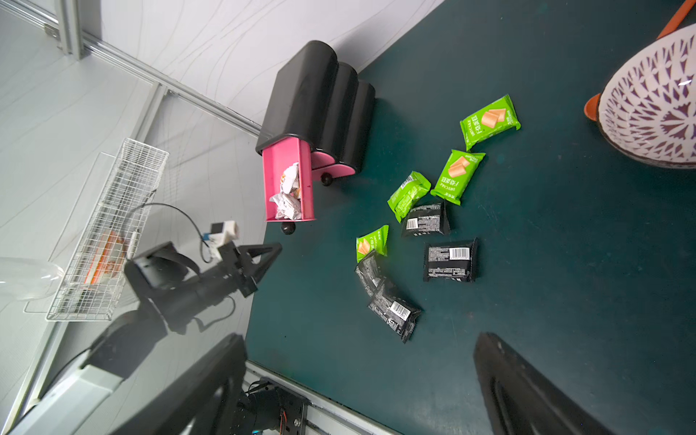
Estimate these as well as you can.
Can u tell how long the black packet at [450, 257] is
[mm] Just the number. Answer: 72
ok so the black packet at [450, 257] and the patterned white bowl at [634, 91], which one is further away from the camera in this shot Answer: black packet
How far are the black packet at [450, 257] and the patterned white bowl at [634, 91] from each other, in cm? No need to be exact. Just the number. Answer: 24
